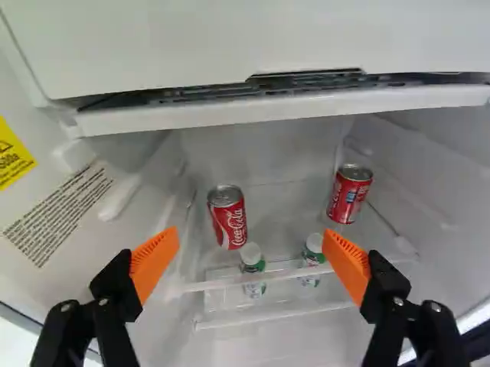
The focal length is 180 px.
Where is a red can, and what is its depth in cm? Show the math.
Position in the image: (225, 198)
Endpoints: (212, 219), (245, 215)
Apparent size = √((245 − 212)² + (219 − 215)²) = 33 px
Actual size ≈ 5.0 cm
Distance from the camera = focal length × actual size / apparent size = 180 × 5.0 / 33 = 27.3 cm
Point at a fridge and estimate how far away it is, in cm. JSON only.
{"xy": [138, 105], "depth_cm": 13.3}
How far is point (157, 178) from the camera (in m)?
0.262
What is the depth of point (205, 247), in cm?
46.6
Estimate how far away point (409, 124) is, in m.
0.278
